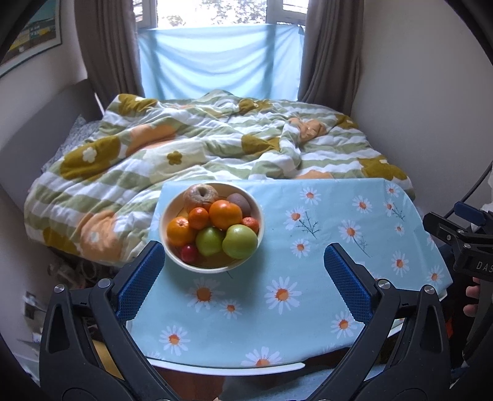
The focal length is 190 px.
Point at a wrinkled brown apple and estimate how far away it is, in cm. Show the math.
Location: (201, 195)
Opposite edges: (183, 198), (218, 196)
Apparent size = sqrt((218 - 183)**2 + (198 - 196)**2) = 35 px
Physical size ~ 6.7 cm
Depth = focal length * physical size / apparent size = 190 * 6.7 / 35 = 36.4 cm
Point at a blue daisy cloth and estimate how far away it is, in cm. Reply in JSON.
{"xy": [278, 309], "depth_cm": 26.4}
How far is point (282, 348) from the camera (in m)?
0.215
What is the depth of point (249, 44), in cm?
115.2
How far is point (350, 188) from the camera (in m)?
0.454
